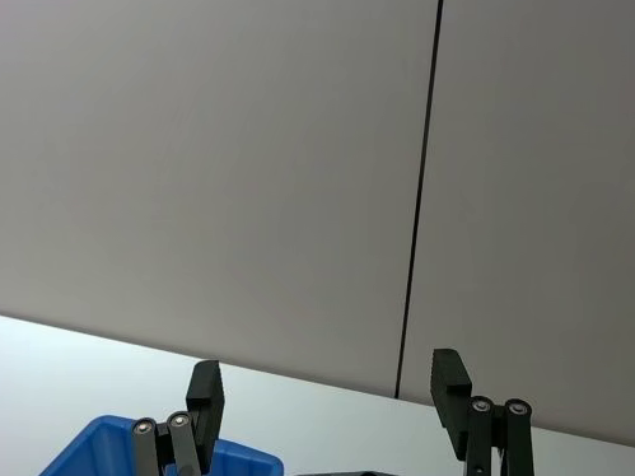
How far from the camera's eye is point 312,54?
18.45 inches

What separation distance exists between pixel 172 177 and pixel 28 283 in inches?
11.30

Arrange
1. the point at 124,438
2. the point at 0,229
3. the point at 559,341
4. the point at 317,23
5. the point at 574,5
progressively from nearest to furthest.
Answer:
the point at 574,5 → the point at 124,438 → the point at 317,23 → the point at 559,341 → the point at 0,229

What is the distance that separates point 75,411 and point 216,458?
8.68 inches

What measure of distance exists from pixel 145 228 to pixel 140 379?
0.178 metres

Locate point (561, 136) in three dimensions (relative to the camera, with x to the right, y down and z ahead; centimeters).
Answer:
(21.0, -8.7, 43.2)

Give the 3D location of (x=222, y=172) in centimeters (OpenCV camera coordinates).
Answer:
(-10.2, -7.0, 53.7)

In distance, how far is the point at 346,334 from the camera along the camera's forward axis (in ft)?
1.861

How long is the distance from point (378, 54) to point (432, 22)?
5.2 centimetres

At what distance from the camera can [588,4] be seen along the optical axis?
0.393m

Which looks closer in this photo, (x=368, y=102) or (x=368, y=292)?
(x=368, y=102)

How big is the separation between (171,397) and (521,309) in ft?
1.273

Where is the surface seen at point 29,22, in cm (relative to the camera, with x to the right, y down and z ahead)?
(-30.9, -23.2, 53.3)

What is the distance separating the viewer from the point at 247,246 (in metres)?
0.561

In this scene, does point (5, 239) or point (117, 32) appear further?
point (5, 239)

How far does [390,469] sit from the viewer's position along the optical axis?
1.576 ft

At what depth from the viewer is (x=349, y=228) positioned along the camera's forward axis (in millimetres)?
520

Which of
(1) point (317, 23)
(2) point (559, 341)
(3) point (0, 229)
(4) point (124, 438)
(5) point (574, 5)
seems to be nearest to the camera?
(5) point (574, 5)

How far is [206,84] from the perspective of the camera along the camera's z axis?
0.507 metres

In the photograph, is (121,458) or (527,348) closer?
(121,458)

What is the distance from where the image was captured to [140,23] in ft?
1.648

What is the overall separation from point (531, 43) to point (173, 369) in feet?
1.670

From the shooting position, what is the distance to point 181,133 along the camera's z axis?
533 millimetres
